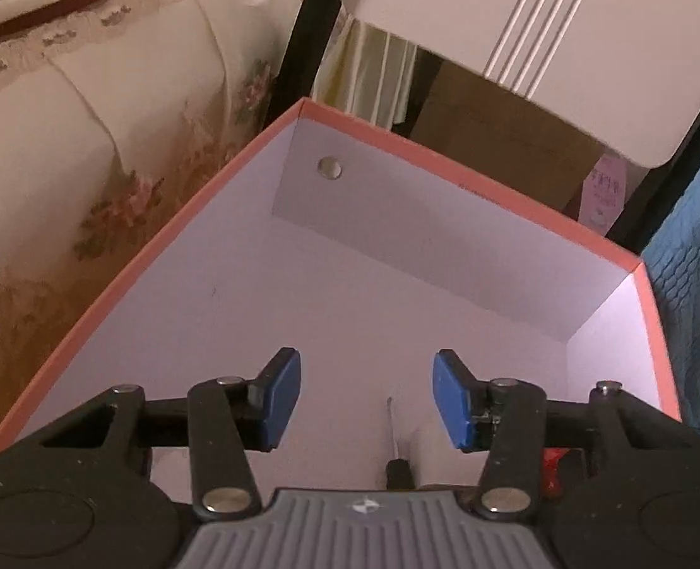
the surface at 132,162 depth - 250 millimetres
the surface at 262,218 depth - 381 millimetres
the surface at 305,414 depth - 295 millimetres
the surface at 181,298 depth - 253 millimetres
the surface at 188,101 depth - 282 millimetres
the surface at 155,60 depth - 258 millimetres
